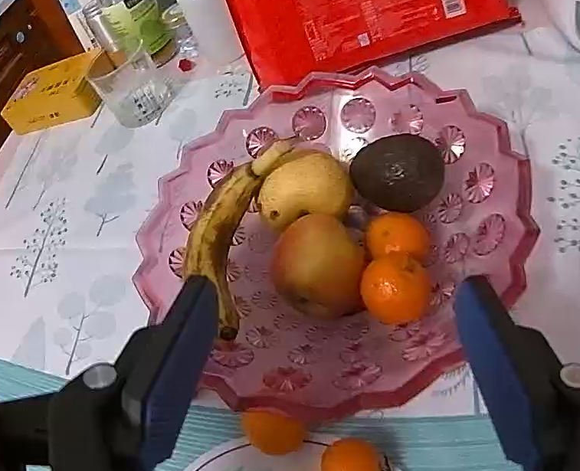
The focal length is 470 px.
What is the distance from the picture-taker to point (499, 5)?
1.337 ft

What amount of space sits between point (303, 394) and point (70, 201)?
38.9 cm

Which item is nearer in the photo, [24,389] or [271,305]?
[271,305]

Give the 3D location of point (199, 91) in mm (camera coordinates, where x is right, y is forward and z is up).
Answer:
(-112, 543, 171)

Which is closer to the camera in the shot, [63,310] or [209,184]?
[209,184]

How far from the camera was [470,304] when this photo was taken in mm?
103

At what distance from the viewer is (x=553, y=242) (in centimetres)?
30.4

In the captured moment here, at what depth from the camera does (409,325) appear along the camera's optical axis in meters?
0.29

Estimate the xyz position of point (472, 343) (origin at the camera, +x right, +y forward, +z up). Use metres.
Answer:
(0.041, 0.100, -0.026)

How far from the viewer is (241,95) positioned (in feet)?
1.68

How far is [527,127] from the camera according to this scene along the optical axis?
1.192 feet

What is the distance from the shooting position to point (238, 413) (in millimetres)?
317

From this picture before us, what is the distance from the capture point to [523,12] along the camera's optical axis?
444mm

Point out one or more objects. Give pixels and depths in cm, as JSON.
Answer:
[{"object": "apple", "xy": [316, 266], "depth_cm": 28.4}, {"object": "pear", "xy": [309, 189], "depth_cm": 32.5}, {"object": "pink fruit bowl", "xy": [496, 124], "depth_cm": 29.1}, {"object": "avocado", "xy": [398, 175], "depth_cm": 30.9}, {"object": "spotted banana", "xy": [213, 231], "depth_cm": 32.4}]

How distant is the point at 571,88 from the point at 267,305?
0.34 m

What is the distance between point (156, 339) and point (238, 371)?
19.1cm

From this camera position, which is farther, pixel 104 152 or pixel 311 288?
pixel 104 152

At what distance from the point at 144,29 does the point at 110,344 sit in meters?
0.41
